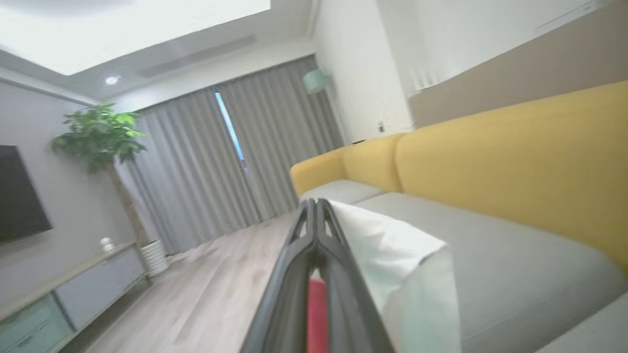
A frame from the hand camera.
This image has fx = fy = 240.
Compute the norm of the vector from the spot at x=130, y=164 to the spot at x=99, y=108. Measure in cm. 96.2 cm
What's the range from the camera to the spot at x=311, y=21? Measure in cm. 302.0 cm
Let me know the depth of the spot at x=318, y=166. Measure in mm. 2712 mm
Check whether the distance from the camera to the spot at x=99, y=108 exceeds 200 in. no
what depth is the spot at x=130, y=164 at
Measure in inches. 127.3 in
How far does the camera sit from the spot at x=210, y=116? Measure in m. 3.344 m
